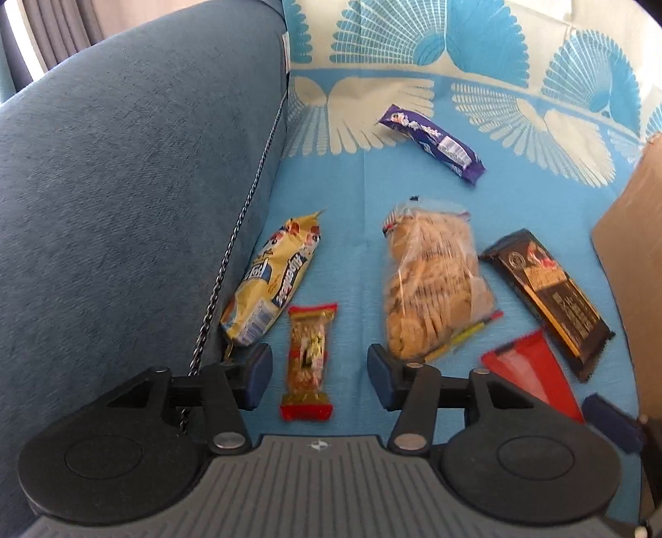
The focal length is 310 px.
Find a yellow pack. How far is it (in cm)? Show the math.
Location: (274, 275)
Endpoints: (251, 263), (296, 288)
Size in the image = sqrt((296 - 251)^2 + (288 - 263)^2) = 51 px
Actual size: about 3.2 cm
Distance from the camera = focal length * actual size / size in the image = 310 * 3.2 / 51 = 19.5 cm
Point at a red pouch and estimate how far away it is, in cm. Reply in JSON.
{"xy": [525, 361], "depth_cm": 14.5}
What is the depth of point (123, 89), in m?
0.096
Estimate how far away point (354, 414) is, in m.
0.153
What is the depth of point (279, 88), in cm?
27.7
